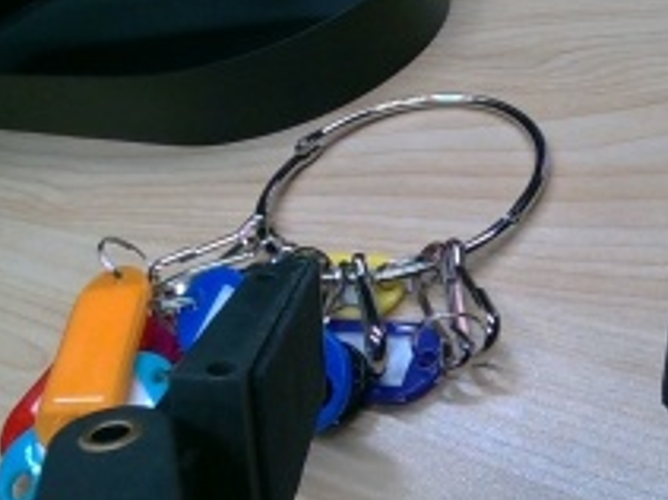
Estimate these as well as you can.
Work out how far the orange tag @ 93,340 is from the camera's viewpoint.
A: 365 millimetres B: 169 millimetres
B
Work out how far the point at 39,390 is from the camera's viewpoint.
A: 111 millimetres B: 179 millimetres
B
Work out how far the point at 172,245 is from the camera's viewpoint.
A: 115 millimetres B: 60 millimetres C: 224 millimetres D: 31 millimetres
C
